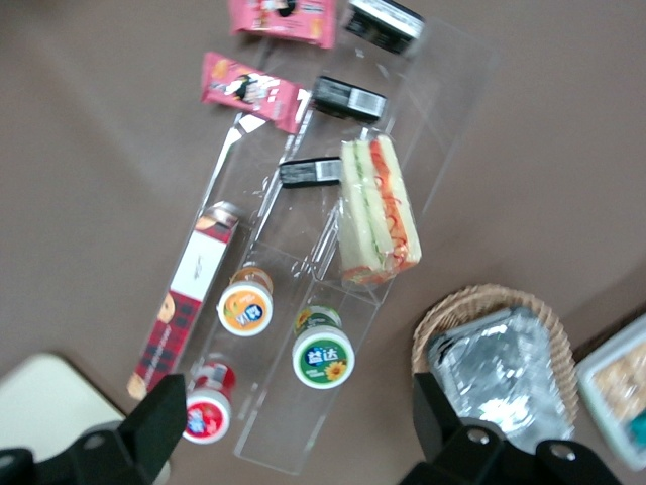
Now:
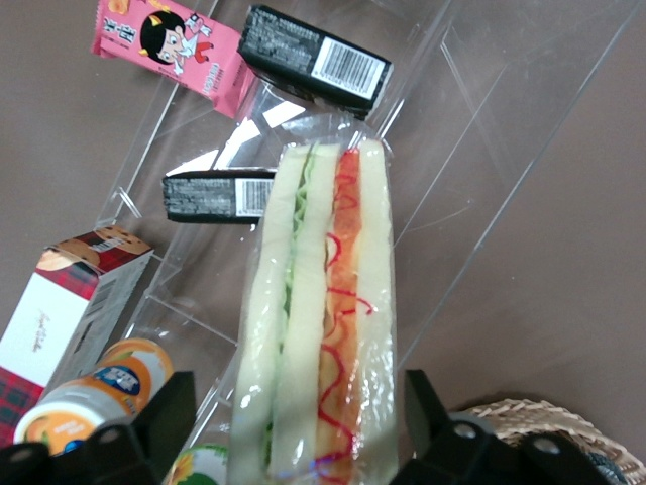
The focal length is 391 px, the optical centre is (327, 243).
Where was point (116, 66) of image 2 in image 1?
[198, 105]
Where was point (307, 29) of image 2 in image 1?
[345, 85]
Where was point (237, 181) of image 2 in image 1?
[317, 163]
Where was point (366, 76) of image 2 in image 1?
[376, 105]
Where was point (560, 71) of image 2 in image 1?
[471, 84]
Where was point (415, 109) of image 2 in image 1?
[389, 115]
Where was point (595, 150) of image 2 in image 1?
[496, 128]
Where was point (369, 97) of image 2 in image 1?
[378, 115]
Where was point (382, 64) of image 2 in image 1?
[383, 99]
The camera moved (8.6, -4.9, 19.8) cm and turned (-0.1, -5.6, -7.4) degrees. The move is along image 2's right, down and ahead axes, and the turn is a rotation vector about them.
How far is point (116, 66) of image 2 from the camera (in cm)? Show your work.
Match in image 1: (198, 105)
Lens distortion: small
Without the rotation = (198, 105) rotated by (0.1, 5.6, 7.4) degrees = (257, 95)
Parallax in x = 257 − 116 = 141 px
Pixels from centre = 257 − 327 = -70 px
Depth = (focal length × move right − pixels from centre × move ahead) ÷ parallax = (391 × 8.6 − (-70) × 19.8) ÷ 141 = (3362.6 − (-1386)) ÷ 141 = 4748.6 ÷ 141 = 33.7 cm
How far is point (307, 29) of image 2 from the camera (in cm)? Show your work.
Match in image 1: (345, 85)
Lens distortion: small
Without the rotation = (345, 85) rotated by (0.1, 5.6, 7.4) degrees = (404, 88)
Parallax in x = 404 − 307 = 97 px
Pixels from centre = 404 − 327 = 77 px
Depth = (focal length × move right − pixels from centre × move ahead) ÷ parallax = (391 × 8.6 − 77 × 19.8) ÷ 97 = (3362.6 − 1524.6) ÷ 97 = 1838 ÷ 97 = 18.9 cm
